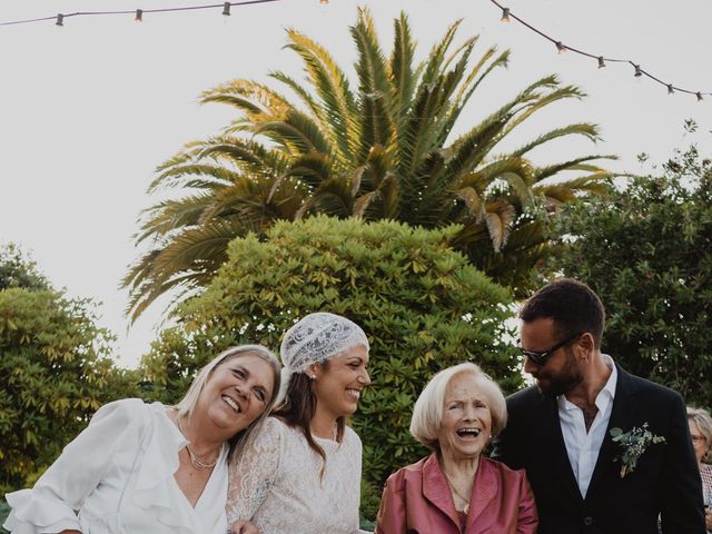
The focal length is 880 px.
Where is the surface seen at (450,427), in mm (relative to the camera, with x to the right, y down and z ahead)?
(479, 819, 4496)

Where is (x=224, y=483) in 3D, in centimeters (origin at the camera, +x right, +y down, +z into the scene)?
(-62, 102, 418)

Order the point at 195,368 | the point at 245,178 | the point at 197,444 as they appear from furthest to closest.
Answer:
the point at 245,178
the point at 195,368
the point at 197,444

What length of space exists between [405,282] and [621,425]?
10.3 feet

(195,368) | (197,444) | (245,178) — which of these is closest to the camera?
(197,444)

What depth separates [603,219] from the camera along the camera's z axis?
840 centimetres

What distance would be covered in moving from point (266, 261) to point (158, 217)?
28.1ft

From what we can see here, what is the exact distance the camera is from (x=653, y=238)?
8.25 m

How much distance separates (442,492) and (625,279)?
4.19m

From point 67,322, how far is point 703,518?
5.58 meters

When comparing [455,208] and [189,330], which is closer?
[189,330]

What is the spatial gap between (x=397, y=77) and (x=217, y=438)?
39.2 feet

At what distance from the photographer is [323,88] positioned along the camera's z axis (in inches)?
600

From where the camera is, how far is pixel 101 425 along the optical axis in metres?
3.89

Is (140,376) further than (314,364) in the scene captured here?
Yes

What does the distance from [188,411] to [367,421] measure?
2638 millimetres

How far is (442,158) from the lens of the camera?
1431 cm

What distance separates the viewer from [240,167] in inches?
609

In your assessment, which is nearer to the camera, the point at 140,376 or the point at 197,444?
the point at 197,444

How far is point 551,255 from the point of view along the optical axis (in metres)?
9.47

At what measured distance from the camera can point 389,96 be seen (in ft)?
49.2

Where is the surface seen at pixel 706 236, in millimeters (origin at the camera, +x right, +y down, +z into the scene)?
(3244, -283, 8156)

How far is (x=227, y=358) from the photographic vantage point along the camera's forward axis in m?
4.32
